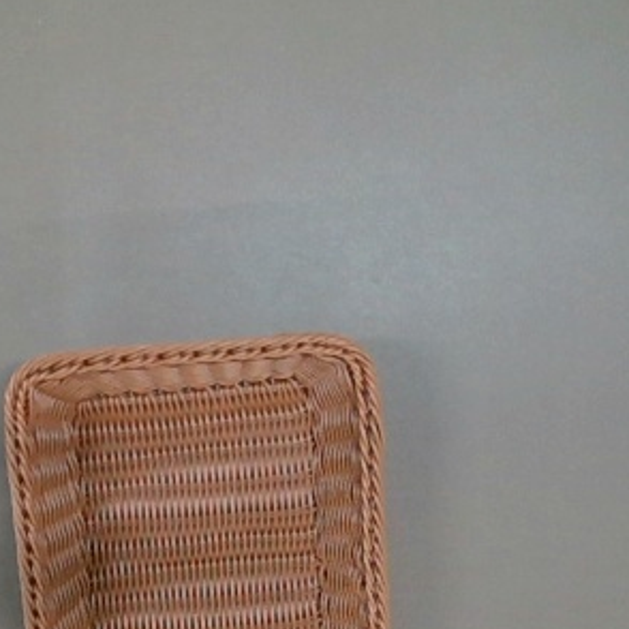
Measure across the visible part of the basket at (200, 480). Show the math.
Physical span ≈ 24.1 cm
Edge pixels: (24, 601), (383, 575)
Apparent span = √((383 − 24)² + (601 − 575)²) = 360 px
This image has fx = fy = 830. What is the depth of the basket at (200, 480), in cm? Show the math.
Distance from the camera = focal length × physical span ÷ apparent span = 830 × 24.1 ÷ 360 = 55.6 cm
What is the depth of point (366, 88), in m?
0.583
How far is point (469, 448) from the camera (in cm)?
61.3
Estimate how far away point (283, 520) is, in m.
0.608
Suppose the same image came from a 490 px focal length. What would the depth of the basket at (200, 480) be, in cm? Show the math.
Distance from the camera = focal length × physical span ÷ apparent span = 490 × 24.1 ÷ 360 = 32.8 cm
